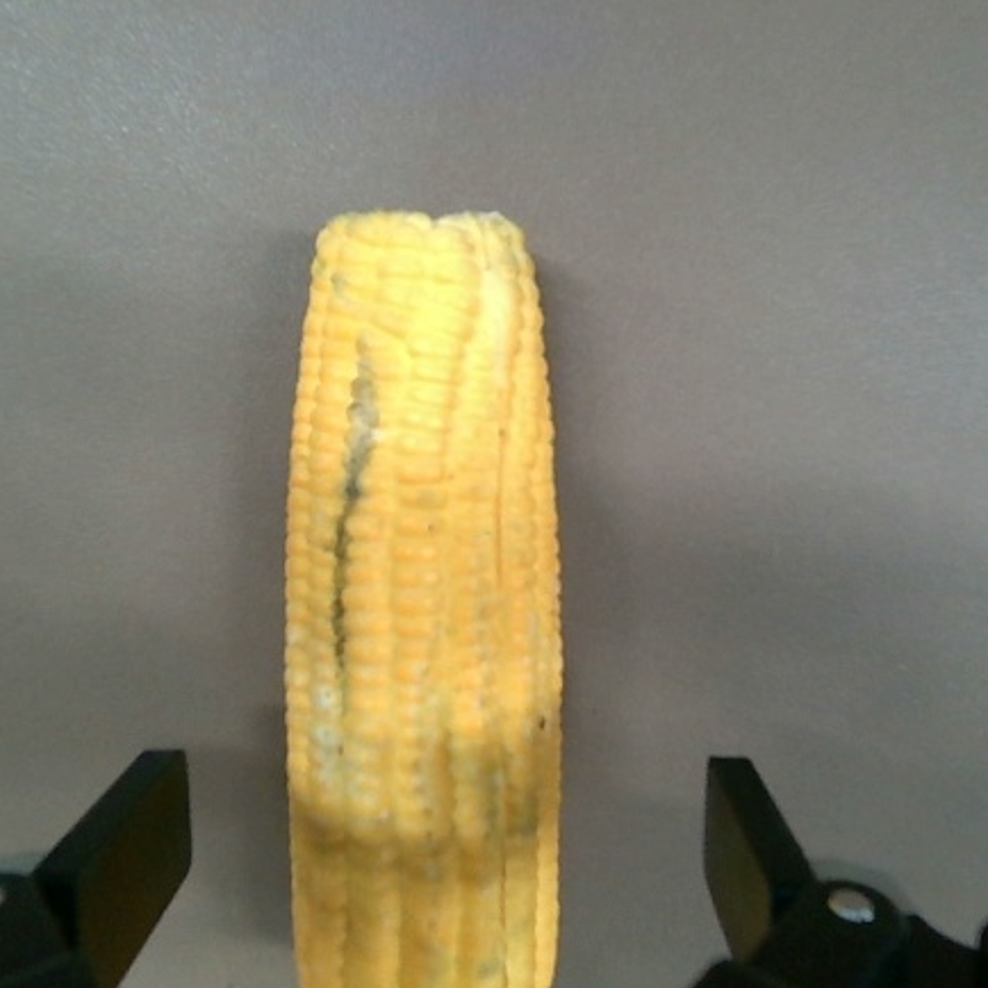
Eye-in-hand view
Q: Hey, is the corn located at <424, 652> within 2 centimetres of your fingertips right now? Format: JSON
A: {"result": false}
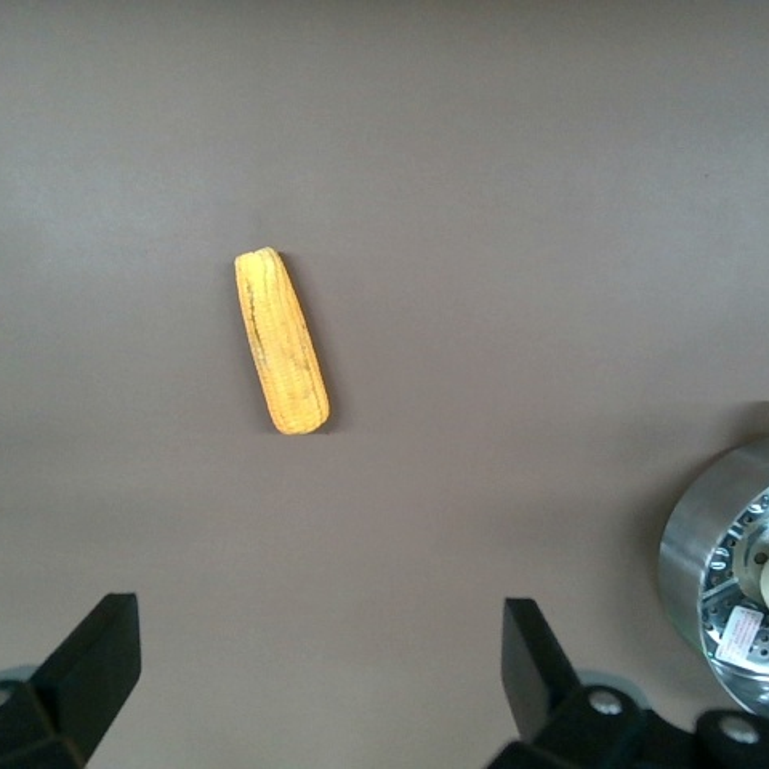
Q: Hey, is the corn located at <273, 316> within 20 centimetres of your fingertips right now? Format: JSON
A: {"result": false}
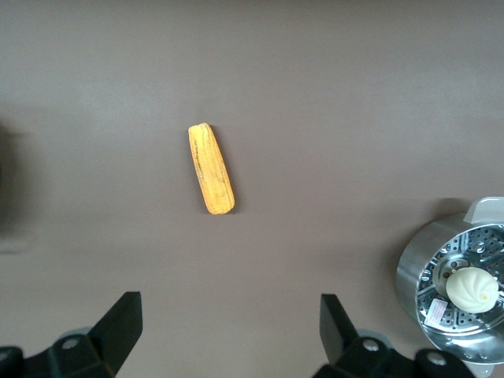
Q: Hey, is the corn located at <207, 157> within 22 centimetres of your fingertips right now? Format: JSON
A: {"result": false}
